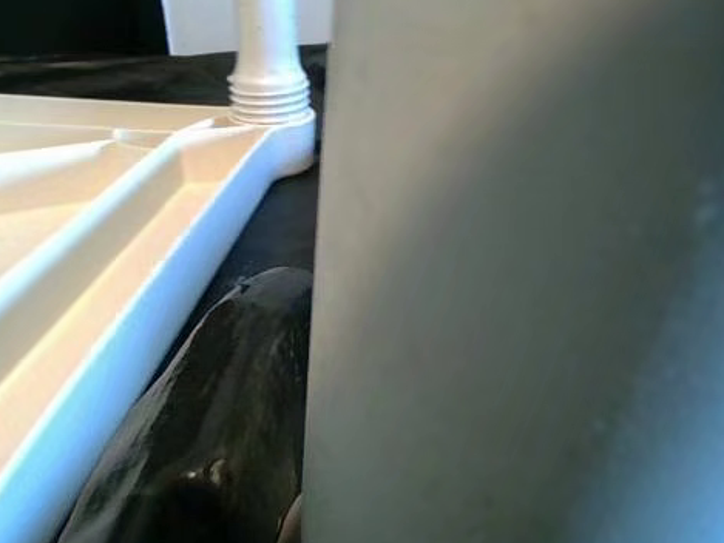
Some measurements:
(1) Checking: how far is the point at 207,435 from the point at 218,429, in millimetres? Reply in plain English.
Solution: Measured in 3D, the distance from the point at 207,435 to the point at 218,429 is 1 millimetre.
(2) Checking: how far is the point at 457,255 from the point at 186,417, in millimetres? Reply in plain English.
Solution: Measured in 3D, the distance from the point at 457,255 to the point at 186,417 is 31 millimetres.
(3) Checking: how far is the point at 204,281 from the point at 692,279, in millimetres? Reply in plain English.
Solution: Measured in 3D, the distance from the point at 204,281 to the point at 692,279 is 265 millimetres.
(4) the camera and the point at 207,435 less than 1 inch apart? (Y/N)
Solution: N
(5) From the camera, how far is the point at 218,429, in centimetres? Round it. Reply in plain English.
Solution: Measured from the camera, the point at 218,429 is 6 centimetres away.
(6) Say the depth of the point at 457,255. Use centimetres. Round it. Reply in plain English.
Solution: The point at 457,255 sits 6 centimetres from the camera.
